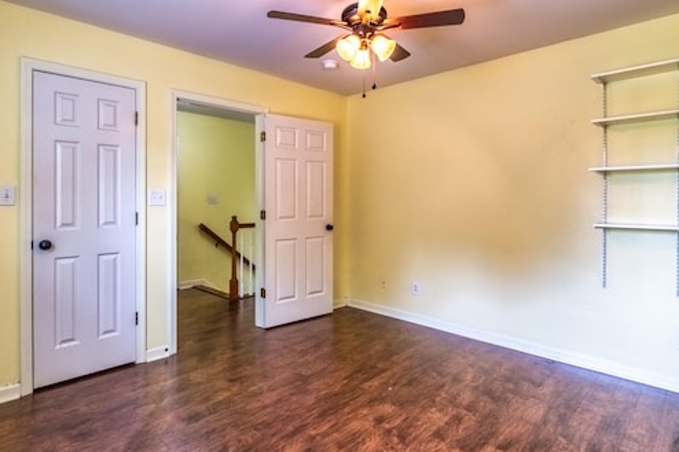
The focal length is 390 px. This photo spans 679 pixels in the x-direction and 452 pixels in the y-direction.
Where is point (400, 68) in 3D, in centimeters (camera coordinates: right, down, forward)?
(55, -143, 348)

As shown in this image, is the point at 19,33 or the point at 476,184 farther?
the point at 476,184

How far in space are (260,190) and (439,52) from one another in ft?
6.52

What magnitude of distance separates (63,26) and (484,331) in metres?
3.90

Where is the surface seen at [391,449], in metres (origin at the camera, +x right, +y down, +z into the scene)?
(0.25, 1.10, 1.99)

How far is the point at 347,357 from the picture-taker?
10.2ft

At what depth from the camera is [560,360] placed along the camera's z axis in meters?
3.02

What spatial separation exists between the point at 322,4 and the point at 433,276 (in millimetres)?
2558

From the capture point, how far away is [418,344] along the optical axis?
3.39 m

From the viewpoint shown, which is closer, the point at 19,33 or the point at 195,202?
the point at 19,33

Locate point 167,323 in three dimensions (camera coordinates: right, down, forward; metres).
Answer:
(-1.35, 0.76, 3.13)

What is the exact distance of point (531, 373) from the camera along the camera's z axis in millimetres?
2843

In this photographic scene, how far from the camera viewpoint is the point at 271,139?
3.71 metres

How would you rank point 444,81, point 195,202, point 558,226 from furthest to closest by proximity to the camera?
1. point 195,202
2. point 444,81
3. point 558,226

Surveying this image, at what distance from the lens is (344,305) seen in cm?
457

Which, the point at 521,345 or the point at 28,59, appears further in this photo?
the point at 521,345

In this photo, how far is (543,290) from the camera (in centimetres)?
311

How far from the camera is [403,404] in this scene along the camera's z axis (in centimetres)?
242

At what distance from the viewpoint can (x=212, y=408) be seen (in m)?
2.37

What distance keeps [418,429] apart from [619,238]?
191 centimetres

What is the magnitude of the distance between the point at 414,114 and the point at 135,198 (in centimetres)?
262

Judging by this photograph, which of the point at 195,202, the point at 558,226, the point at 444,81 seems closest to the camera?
the point at 558,226

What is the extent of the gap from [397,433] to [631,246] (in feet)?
6.63
